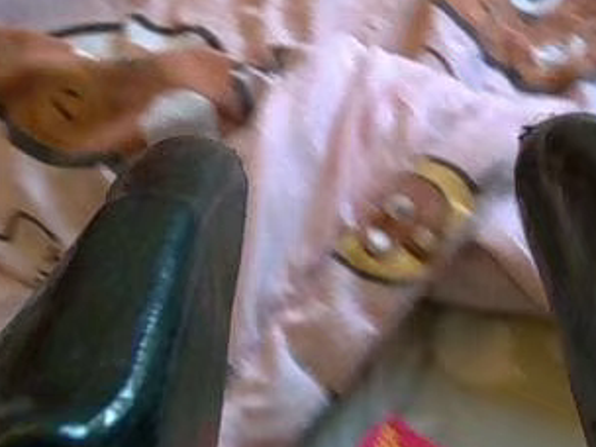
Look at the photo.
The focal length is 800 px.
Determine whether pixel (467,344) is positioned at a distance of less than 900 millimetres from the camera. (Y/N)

Y

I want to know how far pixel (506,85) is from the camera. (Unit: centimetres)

The range from the camera to pixel (506,85) is 51.0 centimetres.

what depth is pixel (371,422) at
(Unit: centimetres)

Pixel (371,422) appears at a camera distance of 39.8 centimetres.

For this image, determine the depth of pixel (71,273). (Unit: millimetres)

From where the picture was taken, pixel (71,273) is about 68 millimetres away.

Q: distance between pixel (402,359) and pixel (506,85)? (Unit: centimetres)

Between pixel (402,359) and pixel (506,85), the distance is 20.4 centimetres.

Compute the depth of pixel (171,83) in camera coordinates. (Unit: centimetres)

The z-distance from the camera to pixel (171,83) is 45.4 centimetres.

